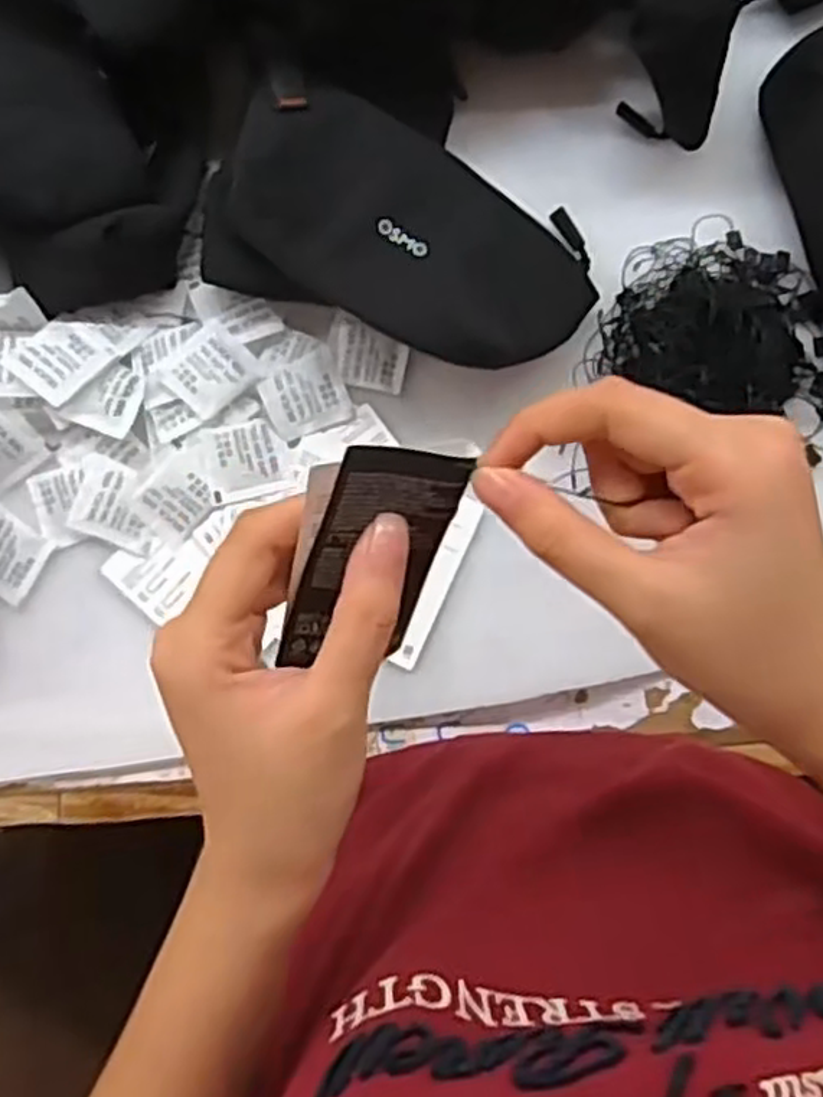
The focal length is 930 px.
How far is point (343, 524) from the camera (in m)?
0.281
